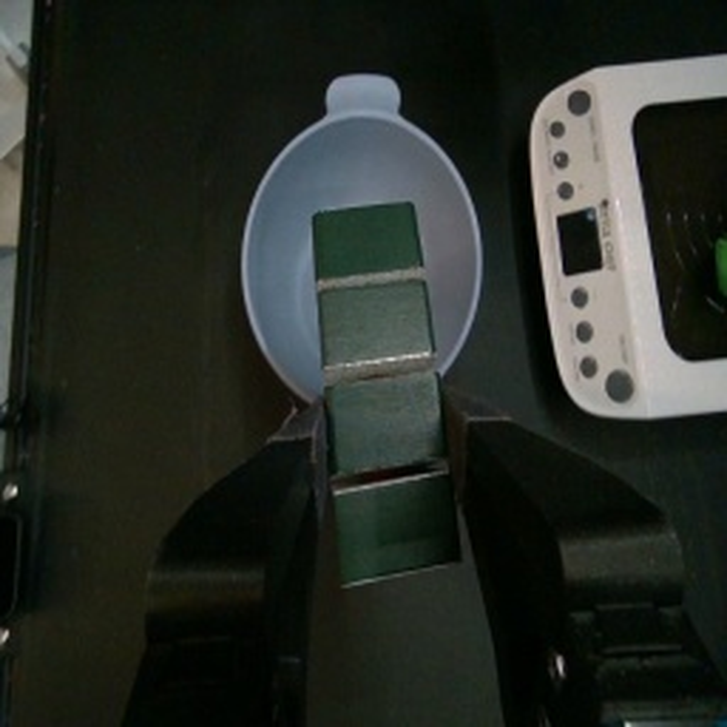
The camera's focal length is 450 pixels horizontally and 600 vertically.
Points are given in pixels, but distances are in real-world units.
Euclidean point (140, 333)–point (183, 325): 3 cm
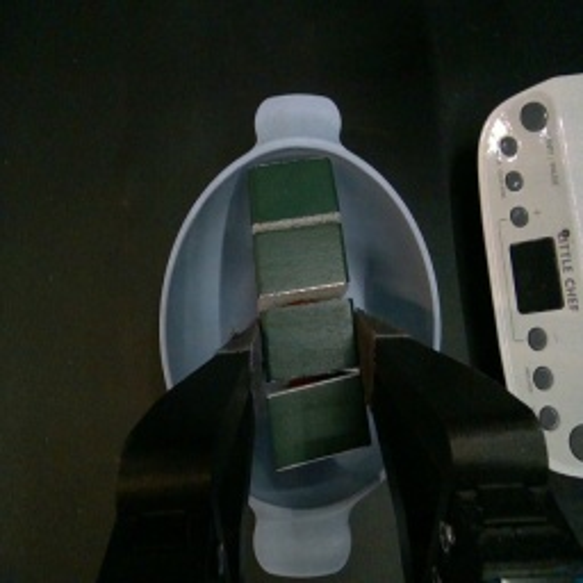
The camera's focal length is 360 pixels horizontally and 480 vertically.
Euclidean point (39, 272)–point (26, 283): 1 cm
